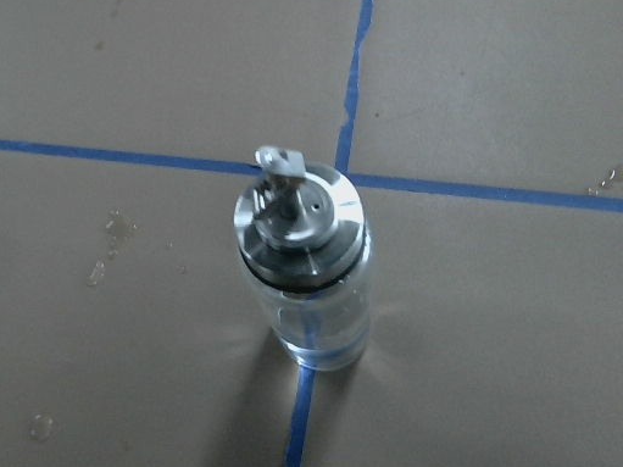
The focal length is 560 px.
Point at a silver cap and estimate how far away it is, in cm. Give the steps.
Location: (299, 223)
Opposite edges: (237, 199), (362, 249)
Apparent size = √((362 − 237)² + (249 − 199)²) = 135 px
True size ≈ 5.3 cm
Distance = focal length × true size / apparent size = 560 × 5.3 / 135 = 22.0 cm
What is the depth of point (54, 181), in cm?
44.6
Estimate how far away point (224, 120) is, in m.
0.45
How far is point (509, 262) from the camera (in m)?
0.37
